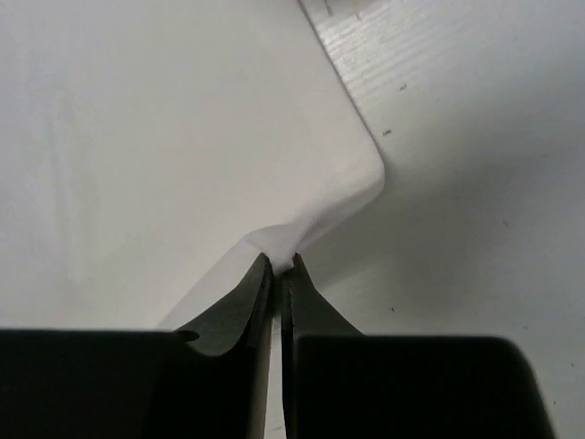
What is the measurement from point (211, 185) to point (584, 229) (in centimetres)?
19.1

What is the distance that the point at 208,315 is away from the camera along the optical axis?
0.288 feet

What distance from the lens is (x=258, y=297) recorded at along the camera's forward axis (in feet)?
0.328

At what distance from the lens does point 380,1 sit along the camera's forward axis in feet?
0.589

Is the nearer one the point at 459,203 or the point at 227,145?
the point at 459,203

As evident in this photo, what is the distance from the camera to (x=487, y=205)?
195mm

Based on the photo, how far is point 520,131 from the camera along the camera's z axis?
0.181 meters

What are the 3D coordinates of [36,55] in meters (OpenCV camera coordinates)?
(-0.148, -0.095, 0.230)

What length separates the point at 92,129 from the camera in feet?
0.773

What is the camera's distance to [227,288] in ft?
0.809

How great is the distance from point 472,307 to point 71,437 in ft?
0.712

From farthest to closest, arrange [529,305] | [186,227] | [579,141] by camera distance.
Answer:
[186,227], [529,305], [579,141]

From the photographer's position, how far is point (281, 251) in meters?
0.230

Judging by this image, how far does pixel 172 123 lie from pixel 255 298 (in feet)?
0.507

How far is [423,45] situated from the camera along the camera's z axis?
0.180 metres

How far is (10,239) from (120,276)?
0.285ft

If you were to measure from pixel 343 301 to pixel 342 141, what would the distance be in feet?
0.298

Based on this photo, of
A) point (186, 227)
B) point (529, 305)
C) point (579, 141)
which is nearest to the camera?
point (579, 141)

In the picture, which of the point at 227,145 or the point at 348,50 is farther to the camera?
the point at 227,145

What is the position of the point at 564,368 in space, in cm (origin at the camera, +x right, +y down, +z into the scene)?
(14.6, 8.0, 21.0)

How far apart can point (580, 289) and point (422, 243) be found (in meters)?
0.080

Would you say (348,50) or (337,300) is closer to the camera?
(348,50)

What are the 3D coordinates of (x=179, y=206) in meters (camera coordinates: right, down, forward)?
(-0.067, -0.007, 0.237)
